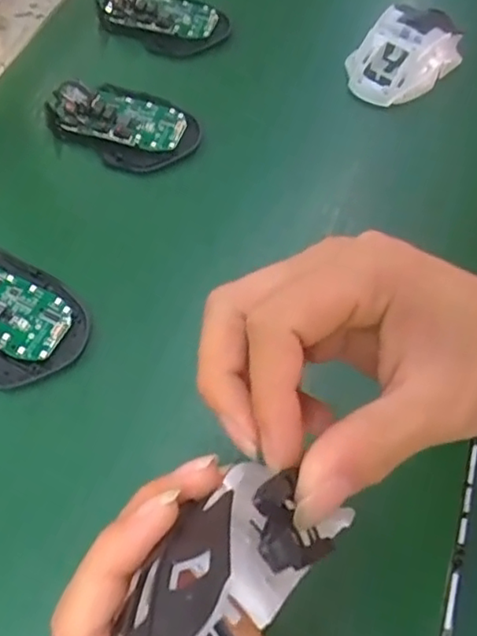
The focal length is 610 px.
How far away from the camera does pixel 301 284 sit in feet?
0.666

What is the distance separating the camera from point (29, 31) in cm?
48.7

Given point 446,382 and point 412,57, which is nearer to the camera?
point 446,382

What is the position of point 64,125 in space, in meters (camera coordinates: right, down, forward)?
(-0.128, -0.141, 0.426)

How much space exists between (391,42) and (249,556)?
420mm

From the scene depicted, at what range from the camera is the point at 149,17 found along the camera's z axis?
48.4cm

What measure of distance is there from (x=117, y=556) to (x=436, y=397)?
10.7 cm

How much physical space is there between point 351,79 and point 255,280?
0.319m

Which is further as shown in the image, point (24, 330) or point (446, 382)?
point (24, 330)

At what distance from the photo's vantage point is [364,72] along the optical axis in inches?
18.32

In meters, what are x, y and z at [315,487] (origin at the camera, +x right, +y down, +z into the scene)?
(0.021, 0.048, 0.181)

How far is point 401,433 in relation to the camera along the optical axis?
19.4 centimetres

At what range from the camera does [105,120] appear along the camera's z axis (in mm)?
429

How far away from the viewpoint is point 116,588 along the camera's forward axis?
0.583ft

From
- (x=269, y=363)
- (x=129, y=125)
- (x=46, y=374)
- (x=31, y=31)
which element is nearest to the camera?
(x=269, y=363)

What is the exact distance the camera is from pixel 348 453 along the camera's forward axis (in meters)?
0.187

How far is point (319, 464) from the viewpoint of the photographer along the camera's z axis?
0.606 feet

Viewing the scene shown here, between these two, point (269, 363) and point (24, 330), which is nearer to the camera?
point (269, 363)

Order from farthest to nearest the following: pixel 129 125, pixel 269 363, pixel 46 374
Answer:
pixel 129 125 → pixel 46 374 → pixel 269 363

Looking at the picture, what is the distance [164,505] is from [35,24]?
1.515ft

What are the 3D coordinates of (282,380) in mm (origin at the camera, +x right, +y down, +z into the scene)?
(13, 18, 189)

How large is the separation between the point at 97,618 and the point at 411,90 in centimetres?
42.6

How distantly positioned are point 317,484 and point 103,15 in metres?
0.455
